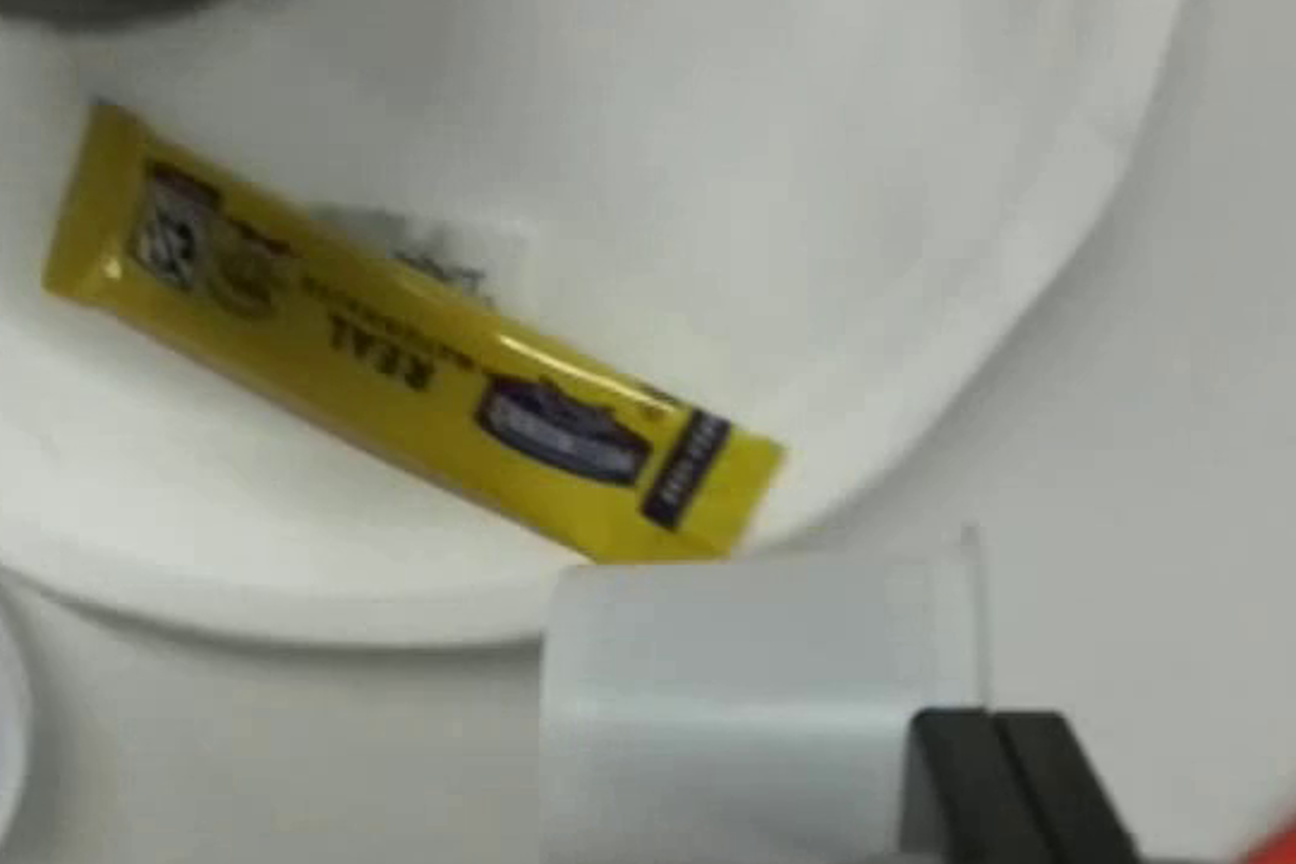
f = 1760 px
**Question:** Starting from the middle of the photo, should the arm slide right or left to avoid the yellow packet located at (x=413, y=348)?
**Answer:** right

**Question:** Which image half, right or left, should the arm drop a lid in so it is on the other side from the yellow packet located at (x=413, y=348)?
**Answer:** right

